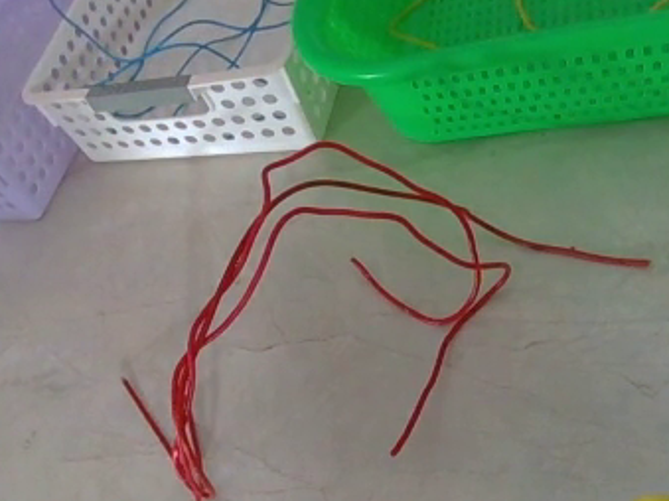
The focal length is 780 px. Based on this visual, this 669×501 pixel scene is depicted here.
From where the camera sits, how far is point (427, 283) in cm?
42.8

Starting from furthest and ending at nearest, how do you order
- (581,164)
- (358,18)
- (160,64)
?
(160,64) > (358,18) > (581,164)

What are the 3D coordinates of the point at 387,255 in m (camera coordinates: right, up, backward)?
(0.029, -0.003, -0.447)

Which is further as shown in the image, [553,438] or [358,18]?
[358,18]

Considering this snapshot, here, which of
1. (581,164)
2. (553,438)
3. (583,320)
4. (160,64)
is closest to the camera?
(553,438)

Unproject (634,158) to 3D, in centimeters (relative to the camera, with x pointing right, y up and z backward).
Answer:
(15.5, 4.8, -43.5)

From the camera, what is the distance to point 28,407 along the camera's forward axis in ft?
1.52

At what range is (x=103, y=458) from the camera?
0.42m

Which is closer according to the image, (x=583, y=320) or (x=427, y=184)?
(x=583, y=320)

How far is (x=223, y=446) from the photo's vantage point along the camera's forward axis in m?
0.41

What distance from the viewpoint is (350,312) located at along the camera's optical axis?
43.2 cm

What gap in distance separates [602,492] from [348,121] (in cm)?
27.6

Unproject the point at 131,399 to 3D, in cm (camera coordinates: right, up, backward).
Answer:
(-11.9, -8.7, -44.2)

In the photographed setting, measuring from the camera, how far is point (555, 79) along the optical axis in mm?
405

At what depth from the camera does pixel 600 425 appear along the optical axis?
14.14 inches

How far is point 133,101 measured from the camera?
19.02 inches

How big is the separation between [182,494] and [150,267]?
161mm

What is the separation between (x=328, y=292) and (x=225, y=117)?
0.450ft

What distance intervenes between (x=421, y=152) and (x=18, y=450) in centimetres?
30.4

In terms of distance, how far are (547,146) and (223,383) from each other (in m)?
0.23

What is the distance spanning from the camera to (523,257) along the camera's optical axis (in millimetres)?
420

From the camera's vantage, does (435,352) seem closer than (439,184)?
Yes

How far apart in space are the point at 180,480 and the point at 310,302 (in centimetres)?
12.1
